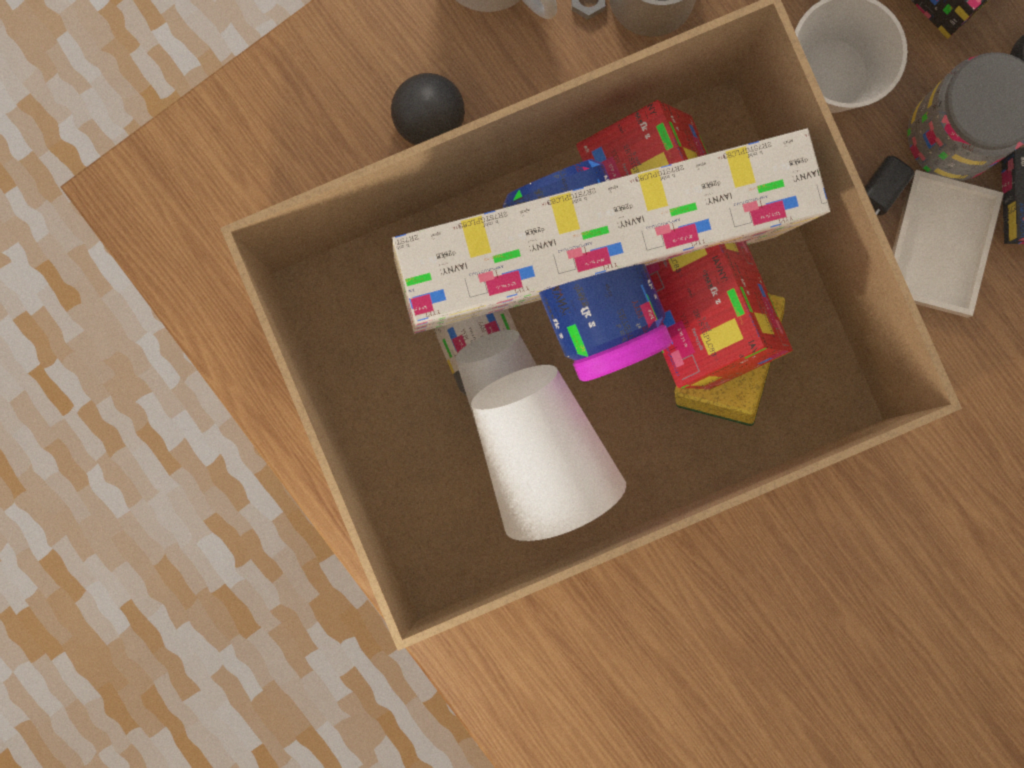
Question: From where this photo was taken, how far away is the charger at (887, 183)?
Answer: Maybe 140 cm.

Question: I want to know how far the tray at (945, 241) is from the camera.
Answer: It's about 143 cm away.

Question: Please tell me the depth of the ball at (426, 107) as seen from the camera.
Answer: It's roughly 138 cm from the lens.

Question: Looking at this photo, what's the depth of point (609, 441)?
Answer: Roughly 141 cm.

